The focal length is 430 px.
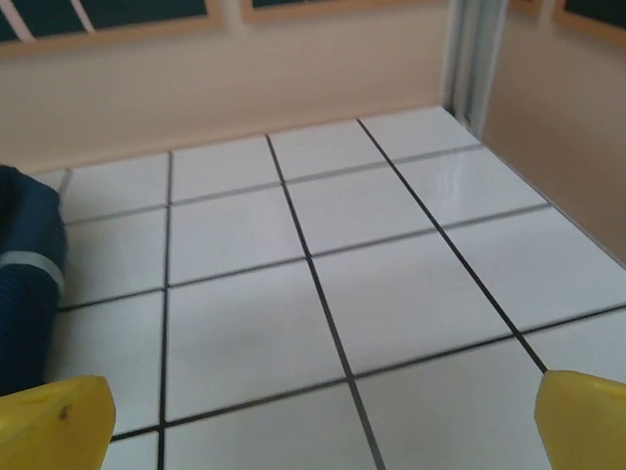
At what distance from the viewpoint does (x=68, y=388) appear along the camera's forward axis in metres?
0.08

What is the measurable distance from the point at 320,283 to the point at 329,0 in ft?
0.98

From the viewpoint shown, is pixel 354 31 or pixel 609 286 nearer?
pixel 609 286

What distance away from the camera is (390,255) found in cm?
30.3

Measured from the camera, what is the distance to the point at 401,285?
0.28 metres

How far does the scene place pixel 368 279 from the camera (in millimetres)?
287

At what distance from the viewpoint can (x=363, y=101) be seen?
48.8 centimetres

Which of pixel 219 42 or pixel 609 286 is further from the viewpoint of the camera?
pixel 219 42

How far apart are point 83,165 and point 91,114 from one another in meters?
0.05

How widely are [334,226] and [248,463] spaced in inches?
7.10

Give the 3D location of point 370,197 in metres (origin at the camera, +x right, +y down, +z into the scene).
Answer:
(0.048, -0.031, 0.358)

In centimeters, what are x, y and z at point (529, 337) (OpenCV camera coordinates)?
(12.3, 5.8, 24.3)

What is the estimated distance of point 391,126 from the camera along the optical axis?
0.45 m

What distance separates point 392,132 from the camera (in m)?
0.44

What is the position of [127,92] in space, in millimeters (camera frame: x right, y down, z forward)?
(-184, -141, 428)

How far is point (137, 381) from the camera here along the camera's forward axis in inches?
9.42

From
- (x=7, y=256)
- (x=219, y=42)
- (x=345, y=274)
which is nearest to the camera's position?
(x=7, y=256)

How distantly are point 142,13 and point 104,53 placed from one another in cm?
5.2

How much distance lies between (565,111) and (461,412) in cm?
28.8

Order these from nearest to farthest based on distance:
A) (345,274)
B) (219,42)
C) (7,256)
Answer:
(7,256)
(345,274)
(219,42)

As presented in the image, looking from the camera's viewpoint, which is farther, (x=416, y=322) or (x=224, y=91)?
(x=224, y=91)

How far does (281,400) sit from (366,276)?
0.10 meters

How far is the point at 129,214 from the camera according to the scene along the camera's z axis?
0.36 m
